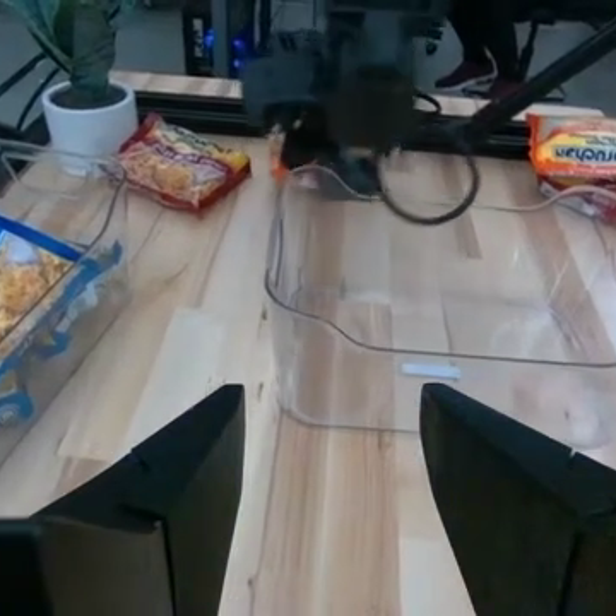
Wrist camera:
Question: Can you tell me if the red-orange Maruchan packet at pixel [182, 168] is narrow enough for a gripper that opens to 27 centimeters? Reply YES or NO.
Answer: YES

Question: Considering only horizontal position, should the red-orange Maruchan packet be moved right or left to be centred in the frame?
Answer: right

